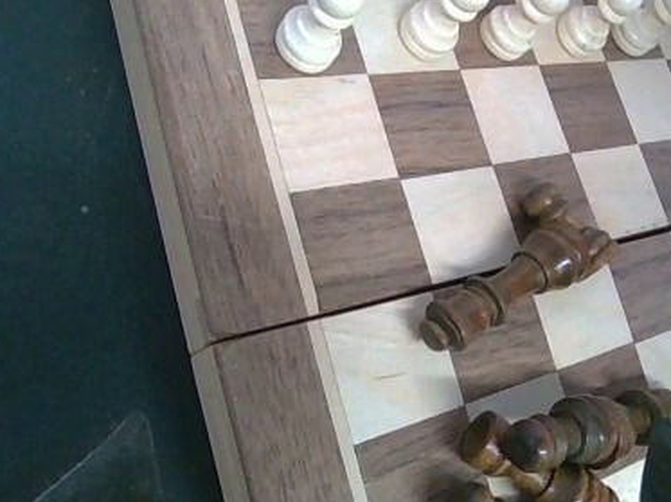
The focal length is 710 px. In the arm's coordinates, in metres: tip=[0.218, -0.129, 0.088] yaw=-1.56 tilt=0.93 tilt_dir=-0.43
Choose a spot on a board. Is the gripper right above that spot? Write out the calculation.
Board: pixel (342, 475)
Going straight down, the gripper lands at: (264, 472)
Error right in the image ≈ 0.017 m
Error up in the image ≈ -0.001 m
Image right, in the arm's axes = (cos(yaw), sin(yaw)) = (cos(-1.56), sin(-1.56)) = (0.011, -1.000)
Image up, in the arm's axes = (-sin(yaw), cos(yaw)) = (1.000, 0.011)
Move = error right · image right + error up · image up = 0.017 · (0.011, -1.000) + (-0.001) · (1.000, 0.011) = (-0.001, -0.017) m
Goal = tip + move = (0.218, -0.129) + (-0.001, -0.017) = (0.217, -0.146) m
Length of the move = √((-0.001)² + (-0.017)²) = 0.017 m
Lined up (within 0.02 m)? 0.017 < 0.02, so yes
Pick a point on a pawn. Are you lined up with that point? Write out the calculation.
Pawn: pixel (310, 40)
Going straight down, the gripper lands at: (264, 472)
Error right in the image ≈ 0.000 m
Error up in the image ≈ 0.097 m
Image right, in the arm's axes = (cos(yaw), sin(yaw)) = (cos(-1.56), sin(-1.56)) = (0.011, -1.000)
Image up, in the arm's axes = (-sin(yaw), cos(yaw)) = (1.000, 0.011)
Move = error right · image right + error up · image up = 0.000 · (0.011, -1.000) + 0.097 · (1.000, 0.011) = (0.097, 0.001) m
Goal = tip + move = (0.218, -0.129) + (0.097, 0.001) = (0.315, -0.128) m
Length of the move = √(0.097² + 0.001²) = 0.097 m
Lined up (within 0.02 m)? 0.097 ≥ 0.02, so no
